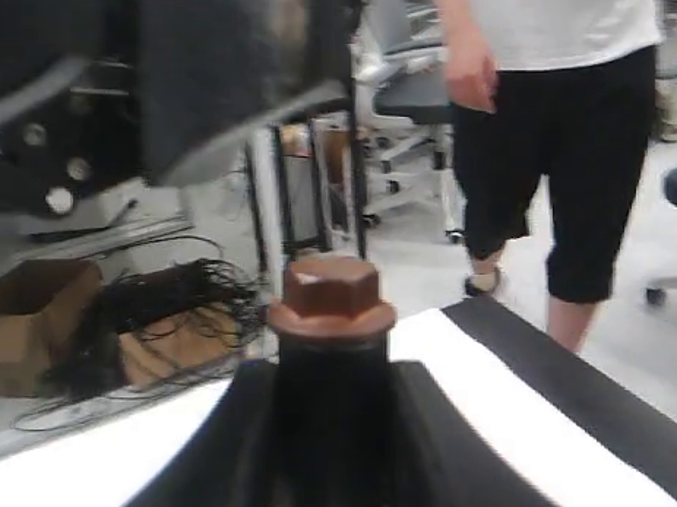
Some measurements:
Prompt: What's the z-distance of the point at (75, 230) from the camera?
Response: around 306.8 centimeters

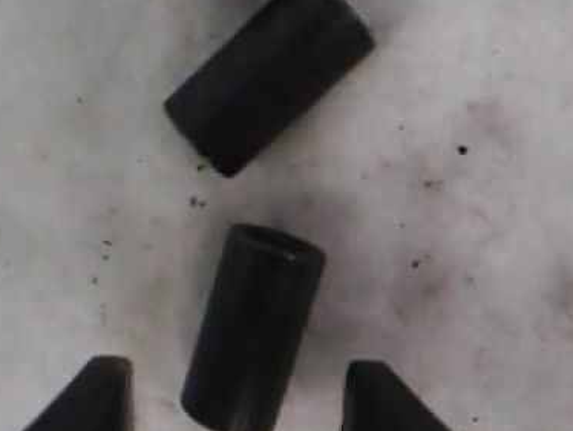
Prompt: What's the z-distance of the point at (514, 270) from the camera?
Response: around 14.0 centimeters

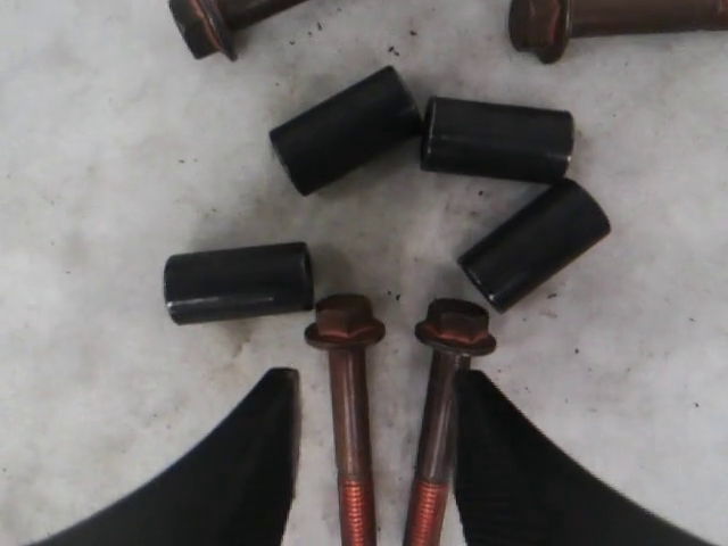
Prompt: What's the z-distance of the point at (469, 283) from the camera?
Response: around 15.1 centimeters

